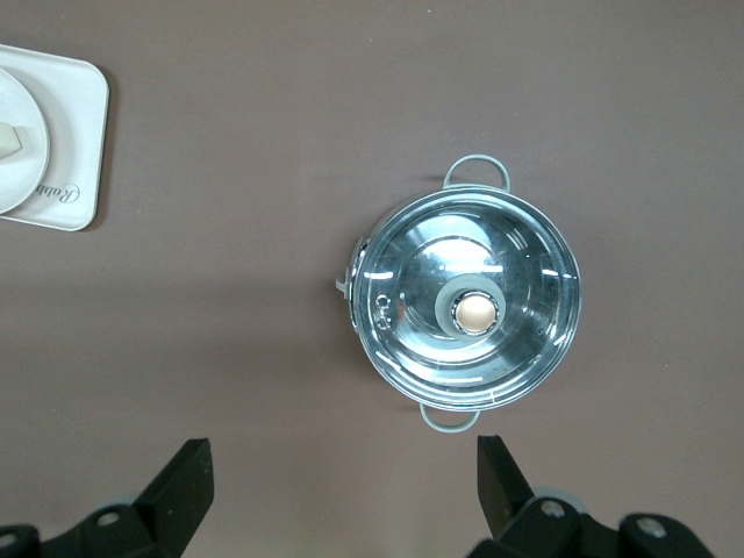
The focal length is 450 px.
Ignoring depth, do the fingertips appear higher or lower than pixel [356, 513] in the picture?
higher

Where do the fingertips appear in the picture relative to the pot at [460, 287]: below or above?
below

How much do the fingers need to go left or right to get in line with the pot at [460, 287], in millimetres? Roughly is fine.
99 mm right

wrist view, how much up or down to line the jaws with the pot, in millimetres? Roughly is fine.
20 mm up

